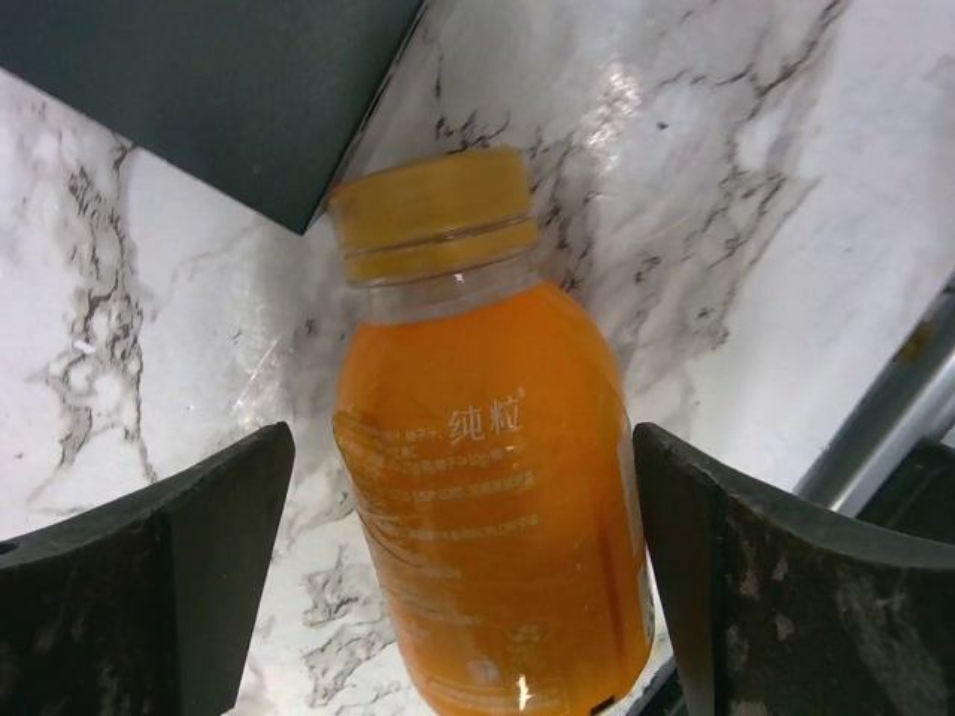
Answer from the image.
- the orange bottle offset from gripper (L/R): Right 0.6 cm.
- fingertips → the marble: 9.6 cm.
- the cap forward offset from the jaw tips along the tool axis: 0.9 cm.
